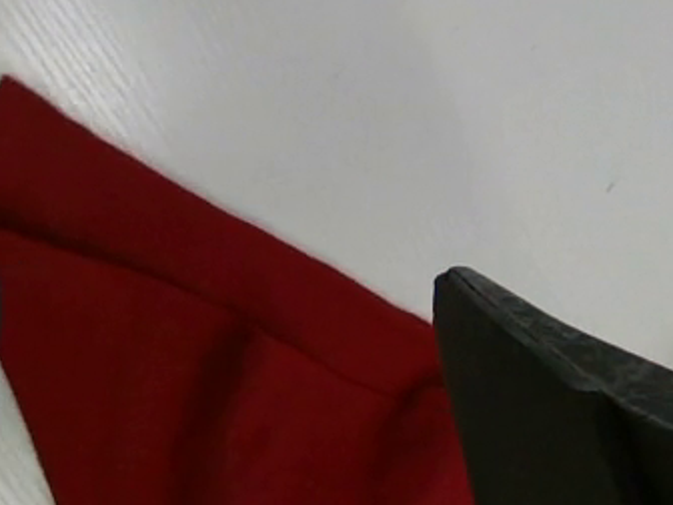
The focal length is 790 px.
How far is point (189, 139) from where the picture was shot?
1.036 ft

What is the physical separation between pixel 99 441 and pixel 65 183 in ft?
0.342

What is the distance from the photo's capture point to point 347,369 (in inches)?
13.81

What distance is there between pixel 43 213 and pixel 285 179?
0.102 metres

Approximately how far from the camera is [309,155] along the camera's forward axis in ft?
1.107

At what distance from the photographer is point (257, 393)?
33.4 centimetres

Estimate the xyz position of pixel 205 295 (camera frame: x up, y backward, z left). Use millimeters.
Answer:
(-18, -324, 55)

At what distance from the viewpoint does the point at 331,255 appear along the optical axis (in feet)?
1.142

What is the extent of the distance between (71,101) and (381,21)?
0.138 metres

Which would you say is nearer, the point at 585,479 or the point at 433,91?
the point at 585,479

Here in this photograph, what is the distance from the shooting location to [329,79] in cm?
33.6

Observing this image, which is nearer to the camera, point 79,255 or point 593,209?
point 79,255

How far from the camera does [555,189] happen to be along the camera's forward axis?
38.9cm

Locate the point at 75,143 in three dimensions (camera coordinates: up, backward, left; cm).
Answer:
(4.3, -29.7, 10.3)

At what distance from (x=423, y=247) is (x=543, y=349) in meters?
0.262

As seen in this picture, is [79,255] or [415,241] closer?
[79,255]

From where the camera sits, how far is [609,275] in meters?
0.409

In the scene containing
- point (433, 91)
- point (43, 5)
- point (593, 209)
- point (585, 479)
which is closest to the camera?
point (585, 479)

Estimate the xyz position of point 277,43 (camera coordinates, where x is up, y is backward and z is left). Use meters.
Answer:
(0.088, -0.324, 0.025)

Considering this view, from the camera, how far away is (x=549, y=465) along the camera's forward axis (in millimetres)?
102

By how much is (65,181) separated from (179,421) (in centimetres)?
10.8

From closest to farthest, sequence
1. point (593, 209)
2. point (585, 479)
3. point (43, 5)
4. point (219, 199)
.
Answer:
point (585, 479), point (43, 5), point (219, 199), point (593, 209)

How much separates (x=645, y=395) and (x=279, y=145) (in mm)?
256
